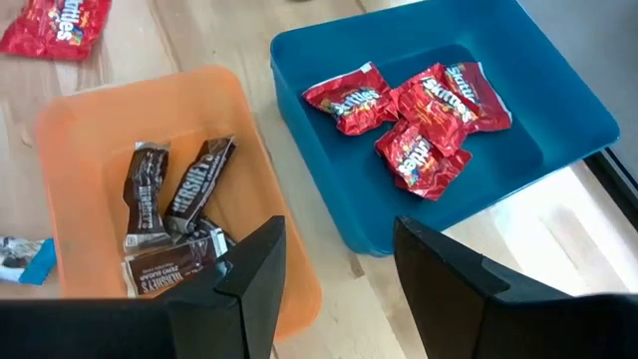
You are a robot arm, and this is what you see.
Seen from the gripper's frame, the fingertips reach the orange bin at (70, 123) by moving 17.7cm to the left, 1.4cm up and 11.8cm forward.
